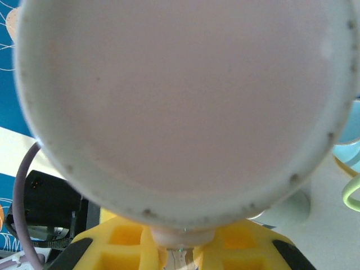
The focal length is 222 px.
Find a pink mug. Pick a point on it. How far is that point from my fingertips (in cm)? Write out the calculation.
Where the fingertips would meet: pixel (182, 214), depth ~ 9.4 cm
Pink mug: pixel (185, 107), depth ~ 5.5 cm
Forward = object depth - fingertip depth = 5.5 - 9.4 = -3.9 cm
Right of the fingertips ~ 0.0 cm
Down from the fingertips ~ -4.0 cm
Straight-line distance = sqrt(forward**2 + right**2 + down**2) = sqrt((-3.9)**2 + 0.0**2 + (-4.0)**2) = 5.6 cm
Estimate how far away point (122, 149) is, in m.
0.06
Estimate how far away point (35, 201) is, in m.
0.21
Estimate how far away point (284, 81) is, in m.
0.06
